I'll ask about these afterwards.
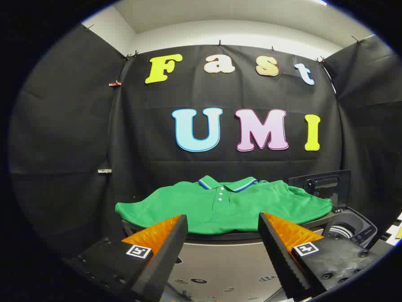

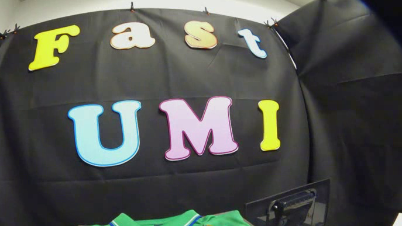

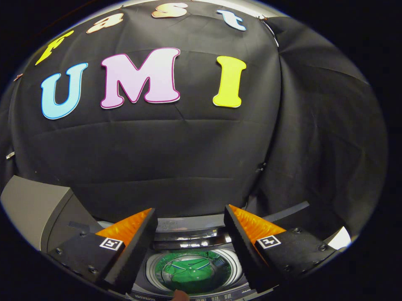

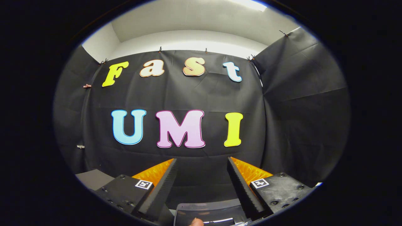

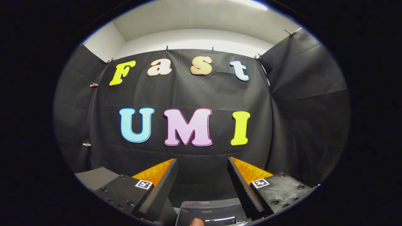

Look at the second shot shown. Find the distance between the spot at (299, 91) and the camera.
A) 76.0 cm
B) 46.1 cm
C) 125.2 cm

C

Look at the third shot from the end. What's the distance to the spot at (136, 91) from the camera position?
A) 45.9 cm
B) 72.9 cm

A

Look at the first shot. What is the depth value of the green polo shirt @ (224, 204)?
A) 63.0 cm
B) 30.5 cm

B

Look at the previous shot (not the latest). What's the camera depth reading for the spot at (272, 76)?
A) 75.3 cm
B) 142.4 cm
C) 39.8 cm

A

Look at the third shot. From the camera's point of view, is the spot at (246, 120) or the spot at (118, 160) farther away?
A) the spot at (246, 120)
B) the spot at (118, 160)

A

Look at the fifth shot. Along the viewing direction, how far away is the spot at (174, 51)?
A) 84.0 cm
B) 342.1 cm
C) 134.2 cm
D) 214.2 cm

A

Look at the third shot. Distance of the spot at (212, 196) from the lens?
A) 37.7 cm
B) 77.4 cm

B

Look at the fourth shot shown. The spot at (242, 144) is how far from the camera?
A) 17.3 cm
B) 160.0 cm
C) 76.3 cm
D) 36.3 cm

C

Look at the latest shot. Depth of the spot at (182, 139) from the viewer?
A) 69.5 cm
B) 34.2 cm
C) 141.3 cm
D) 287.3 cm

A

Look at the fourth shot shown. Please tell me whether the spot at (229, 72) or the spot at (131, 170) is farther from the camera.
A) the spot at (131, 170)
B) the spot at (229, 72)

B

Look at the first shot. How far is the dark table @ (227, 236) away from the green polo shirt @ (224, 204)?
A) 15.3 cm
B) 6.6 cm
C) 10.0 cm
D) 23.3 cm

C

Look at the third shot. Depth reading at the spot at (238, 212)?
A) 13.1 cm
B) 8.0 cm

A

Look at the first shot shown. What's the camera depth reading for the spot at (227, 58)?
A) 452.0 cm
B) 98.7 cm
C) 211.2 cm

B

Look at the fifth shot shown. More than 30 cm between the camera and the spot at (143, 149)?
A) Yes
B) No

A

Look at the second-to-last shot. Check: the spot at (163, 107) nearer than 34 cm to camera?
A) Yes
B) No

B

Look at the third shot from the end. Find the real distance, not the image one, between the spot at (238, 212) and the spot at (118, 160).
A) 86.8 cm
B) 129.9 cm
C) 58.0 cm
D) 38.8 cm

C

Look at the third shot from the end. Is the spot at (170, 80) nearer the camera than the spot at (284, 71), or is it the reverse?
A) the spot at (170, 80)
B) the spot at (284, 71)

A

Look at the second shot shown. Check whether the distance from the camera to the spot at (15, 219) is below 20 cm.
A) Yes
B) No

B

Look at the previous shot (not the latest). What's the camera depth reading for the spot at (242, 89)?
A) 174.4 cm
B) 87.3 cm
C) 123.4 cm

B

